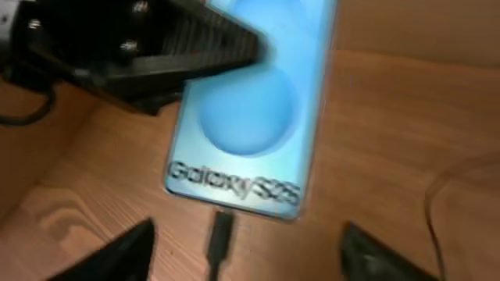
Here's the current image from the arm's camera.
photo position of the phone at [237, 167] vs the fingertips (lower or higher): higher
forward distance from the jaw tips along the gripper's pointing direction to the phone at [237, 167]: 0.034 metres
